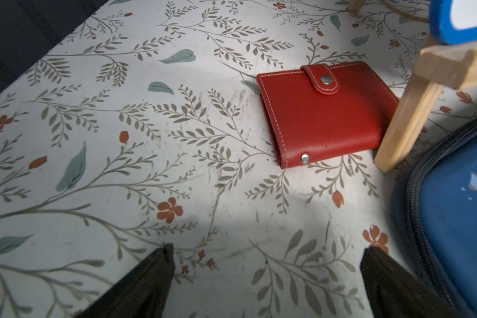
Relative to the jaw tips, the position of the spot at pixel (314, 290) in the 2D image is lower.
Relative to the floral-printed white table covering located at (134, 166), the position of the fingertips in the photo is lower.
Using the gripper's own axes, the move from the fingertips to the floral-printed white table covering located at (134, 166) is 84 millimetres left, 18 millimetres up and 47 millimetres forward.
